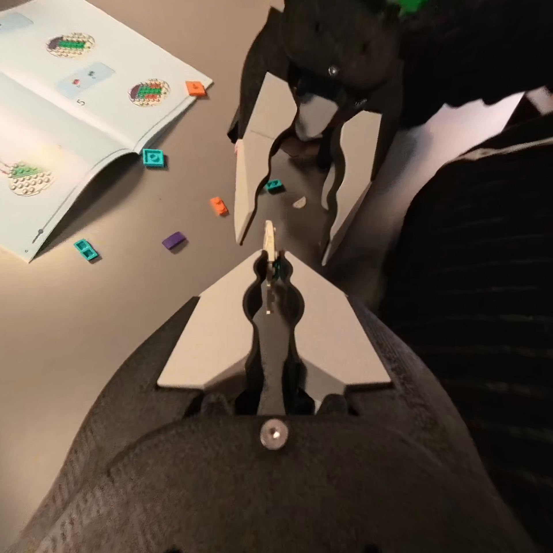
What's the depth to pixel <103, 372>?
approximately 15.8 centimetres

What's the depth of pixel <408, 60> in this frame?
approximately 21.4 centimetres

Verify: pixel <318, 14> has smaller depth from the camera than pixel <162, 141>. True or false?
true

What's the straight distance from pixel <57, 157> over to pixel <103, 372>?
approximately 16.1 centimetres

